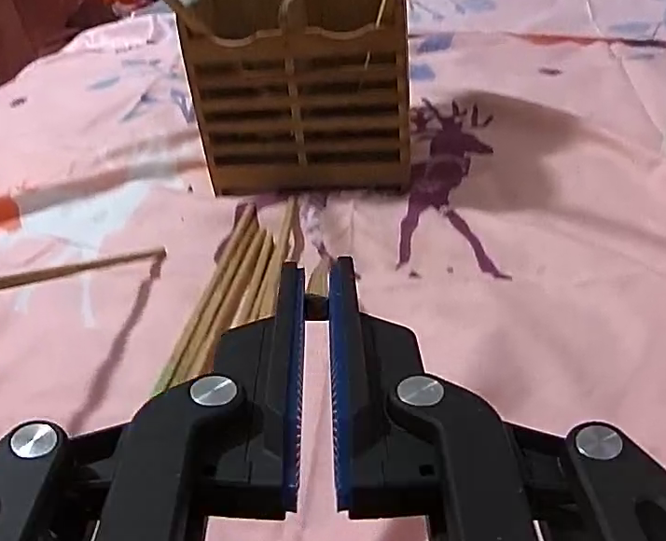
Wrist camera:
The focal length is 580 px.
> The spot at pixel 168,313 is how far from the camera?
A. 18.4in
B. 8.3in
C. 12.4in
C. 12.4in
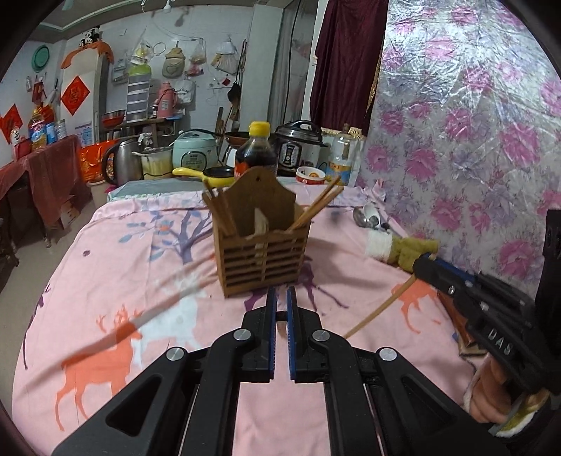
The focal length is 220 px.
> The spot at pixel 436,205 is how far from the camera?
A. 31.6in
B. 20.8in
B. 20.8in
